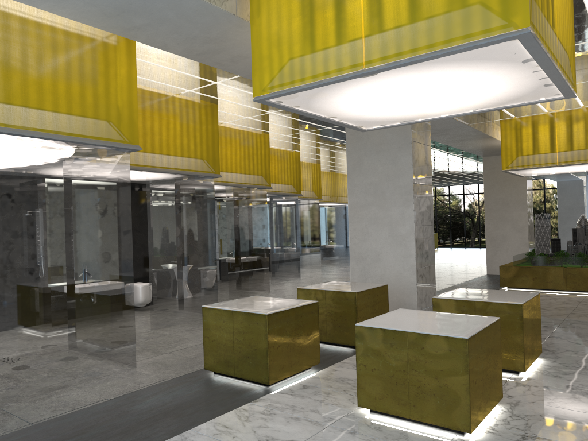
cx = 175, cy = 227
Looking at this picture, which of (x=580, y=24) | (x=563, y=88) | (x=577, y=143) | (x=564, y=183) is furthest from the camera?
(x=564, y=183)

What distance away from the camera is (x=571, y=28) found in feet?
21.7

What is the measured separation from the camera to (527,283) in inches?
660

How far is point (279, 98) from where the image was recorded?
6.58 metres

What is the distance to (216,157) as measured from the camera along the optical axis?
13599mm

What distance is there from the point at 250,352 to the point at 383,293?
431 centimetres

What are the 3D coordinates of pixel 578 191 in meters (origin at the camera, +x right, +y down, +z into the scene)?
(30.83, -2.78, 37.42)

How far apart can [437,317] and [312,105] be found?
11.0ft

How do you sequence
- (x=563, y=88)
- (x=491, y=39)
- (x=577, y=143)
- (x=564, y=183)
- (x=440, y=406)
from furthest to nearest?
(x=564, y=183) > (x=577, y=143) > (x=563, y=88) > (x=440, y=406) > (x=491, y=39)

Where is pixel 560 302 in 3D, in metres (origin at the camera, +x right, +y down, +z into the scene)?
(11.16, 2.17, 14.21)

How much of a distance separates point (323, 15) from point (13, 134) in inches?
175

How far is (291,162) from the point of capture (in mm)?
22319

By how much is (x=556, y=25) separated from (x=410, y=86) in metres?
1.62

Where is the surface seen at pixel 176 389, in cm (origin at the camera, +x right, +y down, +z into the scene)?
(2, 245, 747)

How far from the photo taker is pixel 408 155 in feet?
37.9

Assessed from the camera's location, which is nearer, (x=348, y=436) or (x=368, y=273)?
(x=348, y=436)

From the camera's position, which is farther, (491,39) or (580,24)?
(580,24)

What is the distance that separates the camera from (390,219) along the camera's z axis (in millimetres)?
11874

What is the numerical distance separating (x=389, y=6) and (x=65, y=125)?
473 centimetres

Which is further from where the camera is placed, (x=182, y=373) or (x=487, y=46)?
(x=182, y=373)

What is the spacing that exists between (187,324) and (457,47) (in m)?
9.16

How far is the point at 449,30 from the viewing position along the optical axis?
491cm

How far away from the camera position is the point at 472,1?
4.76 meters
